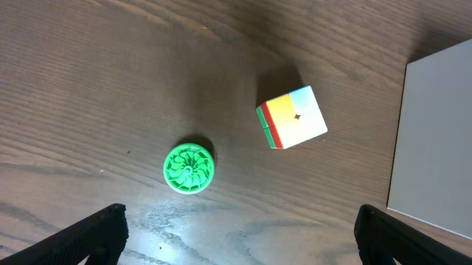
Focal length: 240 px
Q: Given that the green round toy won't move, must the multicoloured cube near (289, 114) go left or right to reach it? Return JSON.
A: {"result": "left"}
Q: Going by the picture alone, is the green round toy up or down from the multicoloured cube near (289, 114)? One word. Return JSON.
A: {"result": "down"}
